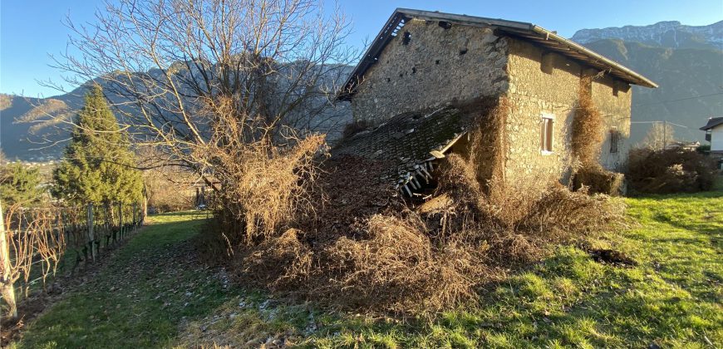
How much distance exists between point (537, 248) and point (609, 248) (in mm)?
1453

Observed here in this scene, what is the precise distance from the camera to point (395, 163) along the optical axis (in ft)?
26.7

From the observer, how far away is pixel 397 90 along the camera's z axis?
41.0 feet

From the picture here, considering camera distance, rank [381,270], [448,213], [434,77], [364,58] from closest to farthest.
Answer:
[381,270] → [448,213] → [434,77] → [364,58]

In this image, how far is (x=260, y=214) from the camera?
7016mm

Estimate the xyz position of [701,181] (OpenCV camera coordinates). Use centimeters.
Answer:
(1410, 29, 1310)

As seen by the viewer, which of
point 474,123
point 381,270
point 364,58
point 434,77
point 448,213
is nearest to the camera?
point 381,270

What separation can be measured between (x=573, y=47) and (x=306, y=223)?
28.3ft

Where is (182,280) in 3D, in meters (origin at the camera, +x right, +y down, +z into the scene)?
(-4.08, 2.42, 7.21)

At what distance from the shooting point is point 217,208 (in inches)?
333

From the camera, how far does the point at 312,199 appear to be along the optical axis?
7887 mm

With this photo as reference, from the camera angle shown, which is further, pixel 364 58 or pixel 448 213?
pixel 364 58

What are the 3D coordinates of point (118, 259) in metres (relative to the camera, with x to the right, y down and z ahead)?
(-7.41, 2.60, 9.63)

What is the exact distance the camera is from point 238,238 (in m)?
7.73

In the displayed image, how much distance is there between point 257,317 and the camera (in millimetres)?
4793

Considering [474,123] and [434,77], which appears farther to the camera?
[434,77]

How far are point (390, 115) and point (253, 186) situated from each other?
736cm

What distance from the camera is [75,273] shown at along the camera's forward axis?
797 centimetres

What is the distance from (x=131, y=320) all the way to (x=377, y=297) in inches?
167

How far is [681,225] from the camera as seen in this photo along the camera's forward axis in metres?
8.11

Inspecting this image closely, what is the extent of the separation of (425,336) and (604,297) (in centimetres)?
270

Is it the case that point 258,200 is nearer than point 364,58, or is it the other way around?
point 258,200

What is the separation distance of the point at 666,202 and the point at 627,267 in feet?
26.2
